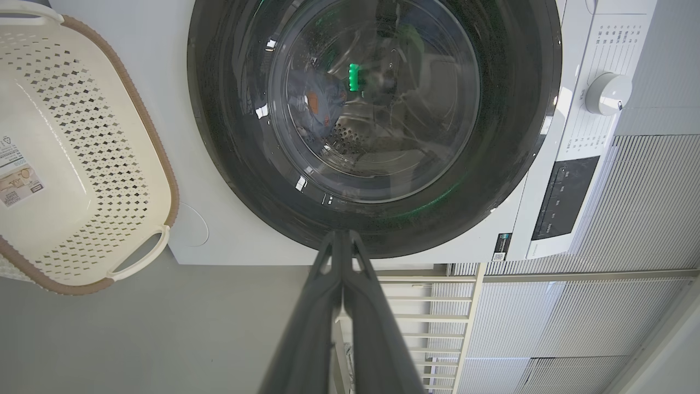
Question: Let me know the depth of the surface at (165, 320). [cm]
Answer: 54.7 cm

Question: How far would I have to move to get from the surface at (165, 320) to the surface at (521, 53) in a straight line? [cm]
Answer: 75.8 cm

Question: Compute the depth of the surface at (284, 112) in camera coordinates. [cm]
Answer: 40.4 cm

Question: Checking: how far is the surface at (521, 53) from my camera right now? [cm]
Answer: 29.3 cm

Question: Is the surface at (129, 289) at less than 100 cm from the camera? Answer yes or no.
Answer: yes

Question: Which is at a greater distance from the camera, the surface at (259, 360) or the surface at (248, 172)?
Answer: the surface at (259, 360)

